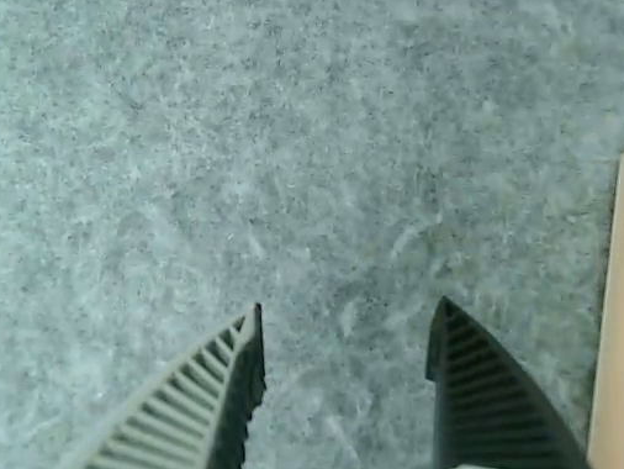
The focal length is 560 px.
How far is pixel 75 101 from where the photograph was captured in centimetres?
18.6

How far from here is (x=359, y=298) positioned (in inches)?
6.88

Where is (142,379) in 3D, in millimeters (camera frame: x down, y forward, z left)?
(44, 170, 52)

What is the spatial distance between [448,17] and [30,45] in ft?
0.457

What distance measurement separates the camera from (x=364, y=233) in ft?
0.585

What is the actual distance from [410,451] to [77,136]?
5.70 inches

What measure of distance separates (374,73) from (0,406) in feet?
0.514

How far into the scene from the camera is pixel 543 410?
3.65 inches

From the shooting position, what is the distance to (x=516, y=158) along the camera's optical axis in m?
0.183

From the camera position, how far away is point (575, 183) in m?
0.183

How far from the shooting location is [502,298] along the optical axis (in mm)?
176

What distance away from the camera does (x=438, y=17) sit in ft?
0.623

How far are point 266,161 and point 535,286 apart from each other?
0.094 meters

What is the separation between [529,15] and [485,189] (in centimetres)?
6.1

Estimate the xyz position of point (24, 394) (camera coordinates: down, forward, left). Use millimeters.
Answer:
(48, 169, 87)

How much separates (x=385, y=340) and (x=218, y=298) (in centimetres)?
5.3

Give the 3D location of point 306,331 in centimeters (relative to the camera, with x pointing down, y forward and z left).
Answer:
(3.0, 17.3, 0.2)

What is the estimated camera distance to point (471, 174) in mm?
182
